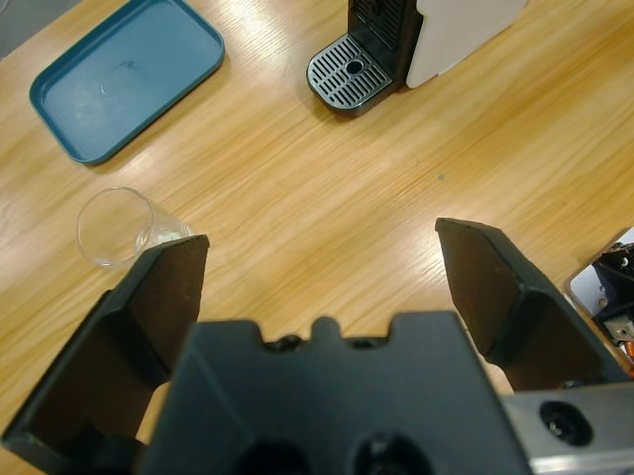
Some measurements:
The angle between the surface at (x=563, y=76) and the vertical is 90°.
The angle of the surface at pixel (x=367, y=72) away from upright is 87°.
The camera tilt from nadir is 13°.
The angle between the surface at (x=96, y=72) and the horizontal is 0°.
